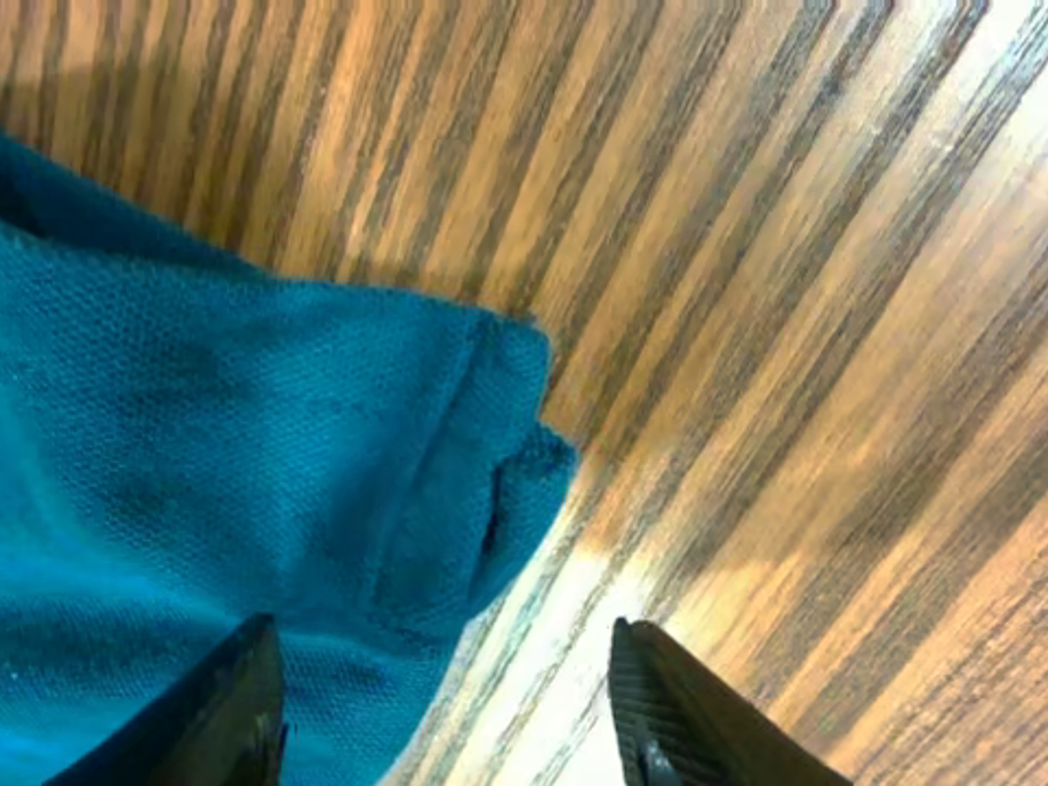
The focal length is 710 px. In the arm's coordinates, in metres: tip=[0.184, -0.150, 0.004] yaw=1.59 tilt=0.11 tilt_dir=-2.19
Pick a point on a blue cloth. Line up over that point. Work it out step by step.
Blue cloth: pixel (127, 444)
Spot straight below the gripper: (468, 604)
Gap right in the picture ~ -0.047 m
Gap up in the picture ~ 0.025 m
Picture right, in the arm's axes = (cos(yaw), sin(yaw)) = (cos(1.59), sin(1.59)) = (-0.019, 1.000)
Picture up, in the arm's axes = (-sin(yaw), cos(yaw)) = (-1.000, -0.019)
Move = gap right * picture right + gap up * picture up = -0.047 * (-0.019, 1.000) + 0.025 * (-1.000, -0.019) = (-0.024, -0.047) m
Goal = tip + move = (0.184, -0.150) + (-0.024, -0.047) = (0.160, -0.197) m
Length of the move = sqrt((-0.024)**2 + (-0.047)**2) = 0.053 m
Lined up before the move (within 0.02 m)? 0.053 >= 0.02, so no
